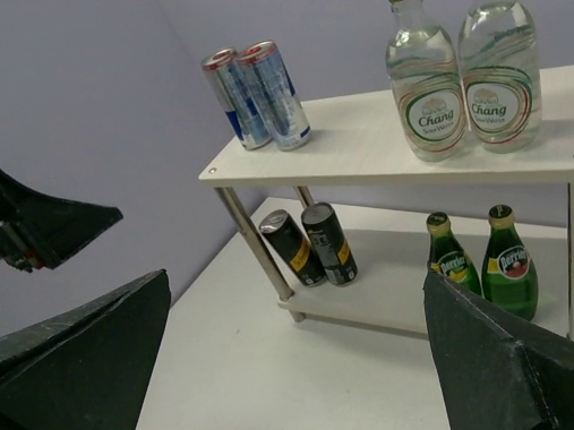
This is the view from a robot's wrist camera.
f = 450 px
- the spot at pixel (181, 364) behind the spot at pixel (480, 75) (depth): 19.3 in
- the spot at pixel (272, 39) behind the spot at pixel (391, 281) (depth): 4.7 in
- the spot at pixel (66, 271) behind the spot at pixel (17, 412) (depth): 30.5 in
- Euclidean distance the spot at pixel (391, 281) to the spot at pixel (480, 75): 16.6 in
- camera range to the spot at pixel (380, 209): 38.5 in
- range the spot at pixel (272, 39) to the spot at pixel (380, 209): 16.5 in
